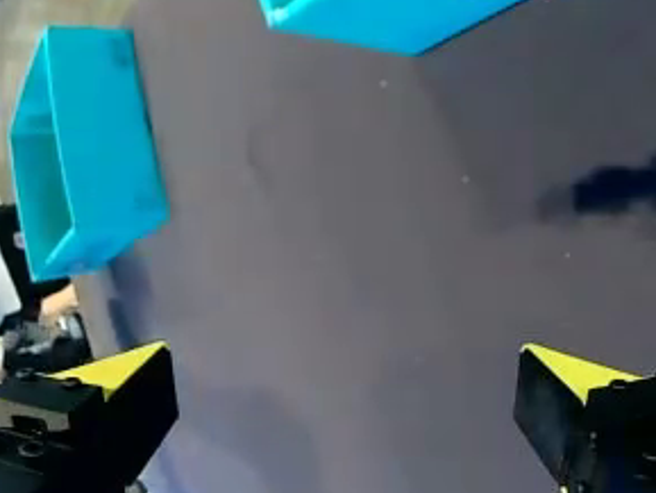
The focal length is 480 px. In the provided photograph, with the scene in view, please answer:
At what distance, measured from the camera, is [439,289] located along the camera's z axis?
363 mm

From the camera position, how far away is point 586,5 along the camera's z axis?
0.240 meters

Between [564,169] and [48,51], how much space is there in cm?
62.3

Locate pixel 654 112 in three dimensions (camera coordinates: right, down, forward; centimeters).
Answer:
(19.6, -7.4, 22.9)

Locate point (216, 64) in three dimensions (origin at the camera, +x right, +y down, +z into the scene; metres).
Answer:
(-0.126, -0.199, 0.495)

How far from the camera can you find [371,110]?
37.0 centimetres

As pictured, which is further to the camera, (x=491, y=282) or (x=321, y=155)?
(x=321, y=155)

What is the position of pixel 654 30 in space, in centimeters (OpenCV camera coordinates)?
(19.7, -12.2, 21.5)

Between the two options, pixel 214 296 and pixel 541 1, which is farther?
pixel 214 296

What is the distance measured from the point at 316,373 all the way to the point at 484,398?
0.608 feet

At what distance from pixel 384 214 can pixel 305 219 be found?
91 mm

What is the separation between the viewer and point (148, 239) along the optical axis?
2.231 feet

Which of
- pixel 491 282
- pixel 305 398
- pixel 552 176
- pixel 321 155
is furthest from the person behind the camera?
pixel 305 398

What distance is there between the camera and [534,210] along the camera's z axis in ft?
0.979

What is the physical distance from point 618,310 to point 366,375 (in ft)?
0.777

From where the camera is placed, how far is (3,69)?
455.5 centimetres

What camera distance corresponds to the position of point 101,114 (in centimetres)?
57.2

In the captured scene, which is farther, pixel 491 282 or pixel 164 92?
pixel 164 92

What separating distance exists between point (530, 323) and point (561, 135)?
133mm

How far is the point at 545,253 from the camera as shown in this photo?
0.299 meters

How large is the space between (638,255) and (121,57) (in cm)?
67.0

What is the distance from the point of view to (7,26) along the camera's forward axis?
170.85 inches

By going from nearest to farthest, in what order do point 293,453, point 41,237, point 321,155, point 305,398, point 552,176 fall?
point 552,176 < point 321,155 < point 305,398 < point 293,453 < point 41,237
